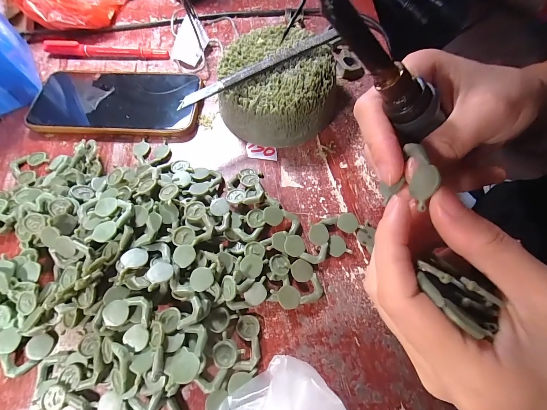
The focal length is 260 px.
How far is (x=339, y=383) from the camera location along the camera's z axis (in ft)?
0.529

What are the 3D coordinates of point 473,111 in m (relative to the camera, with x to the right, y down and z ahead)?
(0.097, -0.045, 0.127)

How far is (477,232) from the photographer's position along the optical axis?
10.1 cm

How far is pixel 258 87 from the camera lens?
21.2cm

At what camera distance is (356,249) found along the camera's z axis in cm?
19.5

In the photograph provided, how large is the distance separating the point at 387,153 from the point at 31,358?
25.0cm

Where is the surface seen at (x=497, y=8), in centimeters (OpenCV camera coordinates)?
(106.7, -93.7, 125.2)

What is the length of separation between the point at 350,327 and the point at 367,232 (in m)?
0.067

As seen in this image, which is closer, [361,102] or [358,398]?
[361,102]

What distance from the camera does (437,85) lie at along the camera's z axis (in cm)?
13.4

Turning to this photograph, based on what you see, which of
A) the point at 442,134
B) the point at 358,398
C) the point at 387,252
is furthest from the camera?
the point at 358,398

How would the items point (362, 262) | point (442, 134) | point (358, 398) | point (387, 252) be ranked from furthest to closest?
1. point (362, 262)
2. point (358, 398)
3. point (442, 134)
4. point (387, 252)

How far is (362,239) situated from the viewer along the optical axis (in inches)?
7.68

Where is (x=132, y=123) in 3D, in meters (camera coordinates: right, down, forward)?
(-0.130, -0.076, 0.243)

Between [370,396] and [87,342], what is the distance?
0.597 ft

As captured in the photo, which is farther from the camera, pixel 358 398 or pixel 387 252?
pixel 358 398

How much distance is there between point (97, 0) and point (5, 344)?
35.4 centimetres

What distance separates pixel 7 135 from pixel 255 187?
25.5 centimetres

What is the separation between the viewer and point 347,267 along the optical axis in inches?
7.48

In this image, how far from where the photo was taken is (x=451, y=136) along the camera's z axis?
12.5 cm

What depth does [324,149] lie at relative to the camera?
23.4 cm

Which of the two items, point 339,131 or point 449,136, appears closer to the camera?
point 449,136

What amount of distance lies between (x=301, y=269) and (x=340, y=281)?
2.9 centimetres
